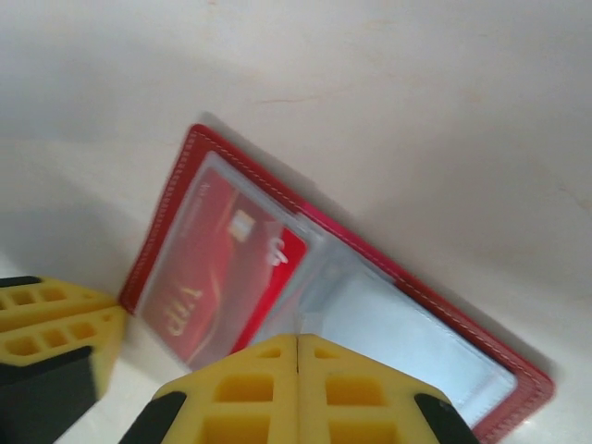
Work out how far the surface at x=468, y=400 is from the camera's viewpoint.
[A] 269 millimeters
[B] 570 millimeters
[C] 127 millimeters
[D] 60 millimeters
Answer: C
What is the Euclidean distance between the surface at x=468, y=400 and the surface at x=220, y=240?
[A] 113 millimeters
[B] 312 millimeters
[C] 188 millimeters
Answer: A
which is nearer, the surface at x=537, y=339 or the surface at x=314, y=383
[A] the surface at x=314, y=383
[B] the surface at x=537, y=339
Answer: A
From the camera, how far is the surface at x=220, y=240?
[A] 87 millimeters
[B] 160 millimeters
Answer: B
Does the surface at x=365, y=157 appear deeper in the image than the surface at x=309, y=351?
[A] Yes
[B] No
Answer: A
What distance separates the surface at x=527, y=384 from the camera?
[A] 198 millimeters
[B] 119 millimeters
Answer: B
